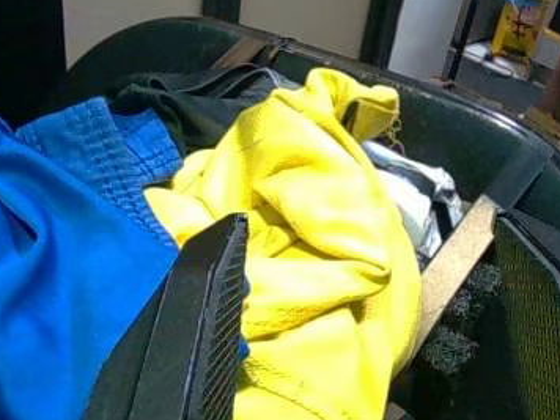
(1) Say which is more distant from the camera: the yellow garment at pixel [312, 254] or the point at [501, 162].
Solution: the point at [501, 162]
(2) Depth to the point at [535, 302], please.
Solution: 0.094 m
(3) quick check: the point at [175, 224] or the point at [235, 167] closer to cam?
Solution: the point at [175, 224]
(4) i need the depth for the point at [301, 326]
Solution: 0.203 m
(5) distance from camera to the point at [183, 93]?
Solution: 0.326 m
(6) Estimate depth: the point at [33, 412].
Solution: 0.158 m
(7) Estimate, in the real 3D scene, the distance from the yellow garment at pixel [312, 254] to the point at [301, 326].
Solution: 0.039 m
(8) Please give distance of the point at [235, 167] from the point at [183, 93].
Solution: 0.063 m
